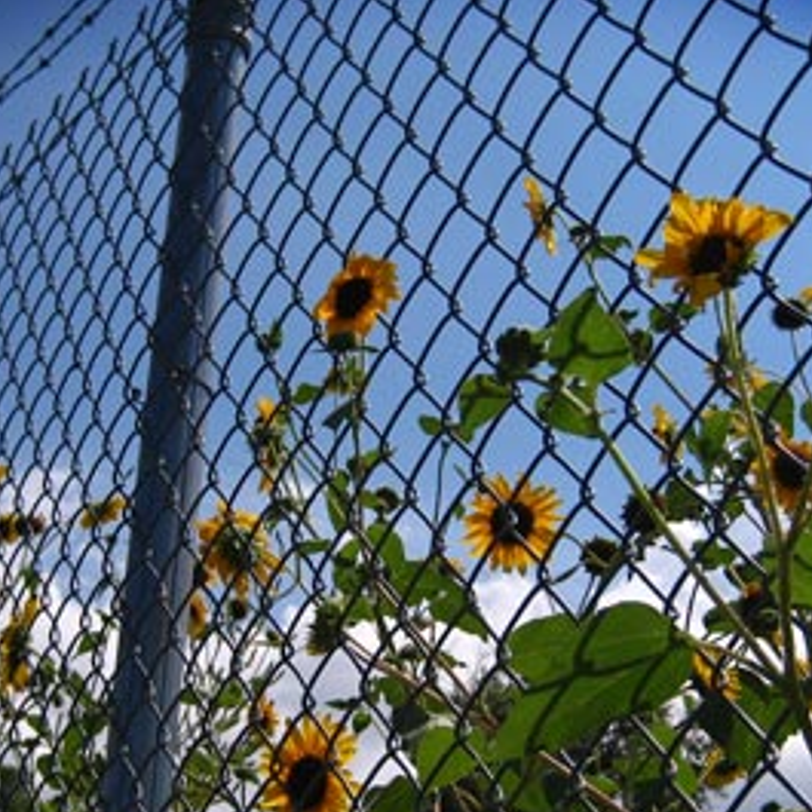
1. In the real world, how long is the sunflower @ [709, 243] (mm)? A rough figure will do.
I'd put the sunflower @ [709, 243] at 90 mm.
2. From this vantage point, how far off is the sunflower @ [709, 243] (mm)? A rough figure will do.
Maybe 1177 mm.
